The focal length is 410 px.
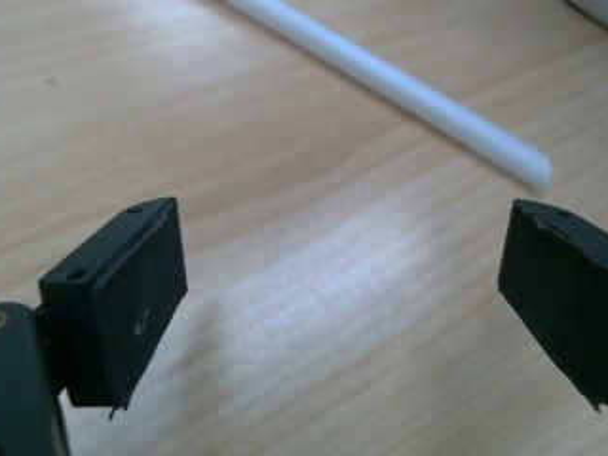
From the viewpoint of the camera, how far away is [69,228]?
134 mm

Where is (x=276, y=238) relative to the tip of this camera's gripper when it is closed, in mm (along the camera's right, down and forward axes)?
(-22, 1, 24)

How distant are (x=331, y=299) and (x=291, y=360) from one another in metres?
0.022

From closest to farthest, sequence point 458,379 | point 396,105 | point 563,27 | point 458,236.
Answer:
point 458,379 → point 458,236 → point 396,105 → point 563,27

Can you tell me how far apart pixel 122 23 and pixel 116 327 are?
0.159m

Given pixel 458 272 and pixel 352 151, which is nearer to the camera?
pixel 458 272

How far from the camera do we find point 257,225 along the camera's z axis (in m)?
0.137

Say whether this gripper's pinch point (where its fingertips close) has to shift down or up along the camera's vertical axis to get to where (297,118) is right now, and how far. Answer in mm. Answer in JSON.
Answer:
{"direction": "up", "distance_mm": 44}

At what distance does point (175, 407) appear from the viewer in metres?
0.111

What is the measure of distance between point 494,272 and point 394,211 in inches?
1.51

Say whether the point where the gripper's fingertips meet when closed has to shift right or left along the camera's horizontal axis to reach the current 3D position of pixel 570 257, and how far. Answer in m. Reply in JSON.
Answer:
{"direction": "right", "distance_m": 0.038}

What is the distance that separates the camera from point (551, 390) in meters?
0.115

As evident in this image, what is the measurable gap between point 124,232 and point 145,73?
0.360 feet

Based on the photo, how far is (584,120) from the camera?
0.167 metres

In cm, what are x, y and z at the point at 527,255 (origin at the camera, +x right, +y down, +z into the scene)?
(5.1, 0.6, 9.2)

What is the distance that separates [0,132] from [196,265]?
0.091 meters

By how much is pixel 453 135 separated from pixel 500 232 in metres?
0.043

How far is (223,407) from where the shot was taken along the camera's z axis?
0.111 m

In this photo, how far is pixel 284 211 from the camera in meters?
0.140

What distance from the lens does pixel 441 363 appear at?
0.387 feet

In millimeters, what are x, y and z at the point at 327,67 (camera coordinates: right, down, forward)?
(10, -68, 175)

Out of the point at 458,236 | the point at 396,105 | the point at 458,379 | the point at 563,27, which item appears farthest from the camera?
the point at 563,27

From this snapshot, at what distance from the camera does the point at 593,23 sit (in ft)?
0.651

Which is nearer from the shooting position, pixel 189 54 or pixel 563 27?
pixel 189 54

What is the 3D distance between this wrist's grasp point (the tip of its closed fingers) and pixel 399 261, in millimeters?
29

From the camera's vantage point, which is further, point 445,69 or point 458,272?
point 445,69

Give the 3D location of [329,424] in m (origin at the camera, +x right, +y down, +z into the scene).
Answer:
(0.007, 0.053, 0.110)
